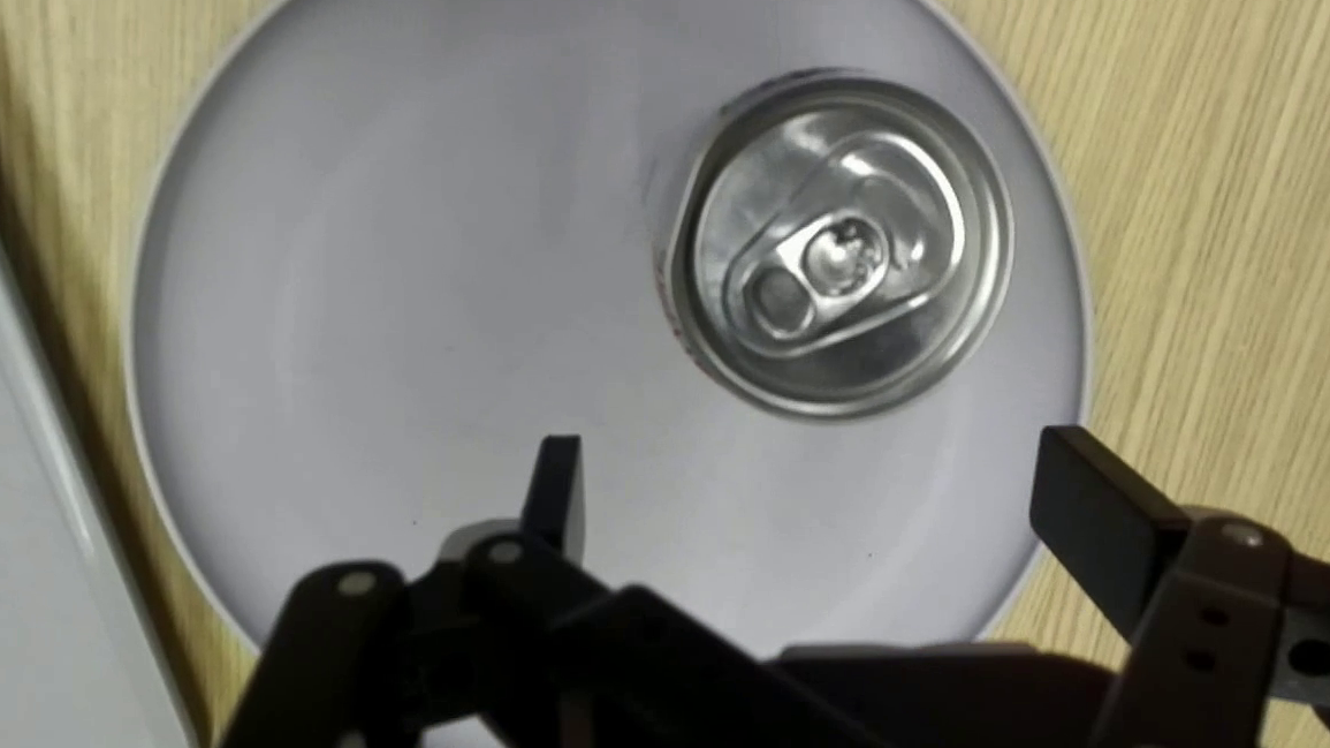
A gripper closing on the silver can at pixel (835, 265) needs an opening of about 5 cm.
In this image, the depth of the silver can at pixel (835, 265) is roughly 13 cm.
